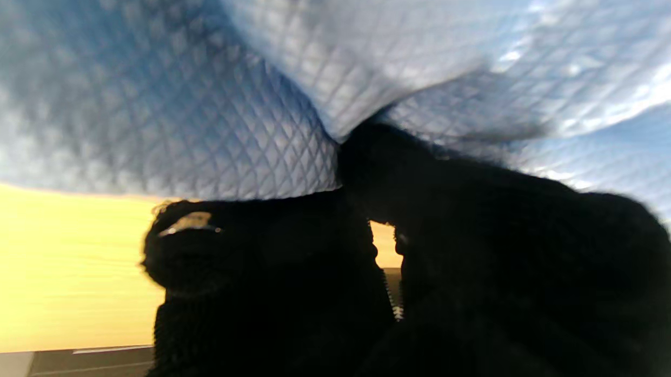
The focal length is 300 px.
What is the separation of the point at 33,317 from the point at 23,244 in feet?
0.469

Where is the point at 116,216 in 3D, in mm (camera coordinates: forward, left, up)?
(119, 88, -11)

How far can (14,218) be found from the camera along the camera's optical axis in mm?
111

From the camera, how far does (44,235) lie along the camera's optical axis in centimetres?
12.4

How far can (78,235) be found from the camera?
127mm

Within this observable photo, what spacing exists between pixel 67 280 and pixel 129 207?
0.323ft

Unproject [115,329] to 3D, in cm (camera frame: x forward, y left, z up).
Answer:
(27.9, 20.7, -13.3)

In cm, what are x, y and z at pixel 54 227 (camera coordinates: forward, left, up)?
(11.9, 11.3, -1.6)

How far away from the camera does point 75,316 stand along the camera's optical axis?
0.229 meters

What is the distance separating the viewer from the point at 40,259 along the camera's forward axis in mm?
142

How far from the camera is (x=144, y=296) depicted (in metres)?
0.207

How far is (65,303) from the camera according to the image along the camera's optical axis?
199 millimetres

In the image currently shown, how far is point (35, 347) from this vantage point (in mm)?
302

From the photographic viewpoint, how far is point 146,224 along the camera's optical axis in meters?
0.127
